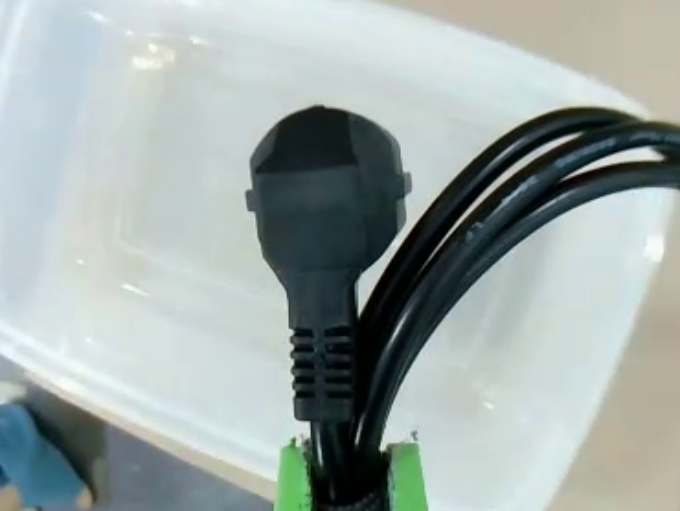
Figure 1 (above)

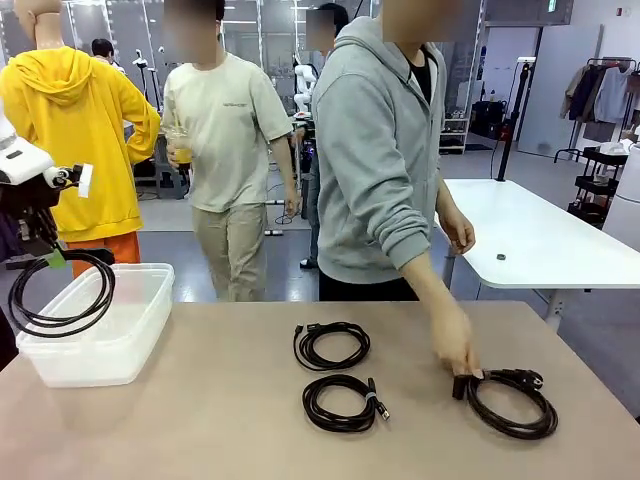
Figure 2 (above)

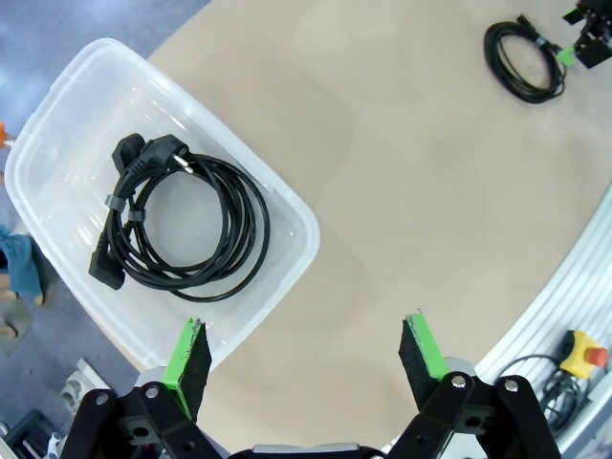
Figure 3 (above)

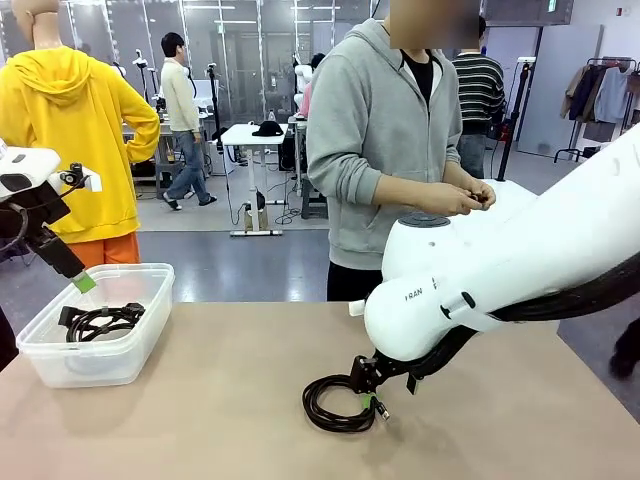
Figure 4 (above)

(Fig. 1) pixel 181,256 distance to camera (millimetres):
406
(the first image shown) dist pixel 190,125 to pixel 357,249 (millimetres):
297
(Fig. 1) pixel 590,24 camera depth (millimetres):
344
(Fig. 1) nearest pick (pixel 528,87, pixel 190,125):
pixel 528,87
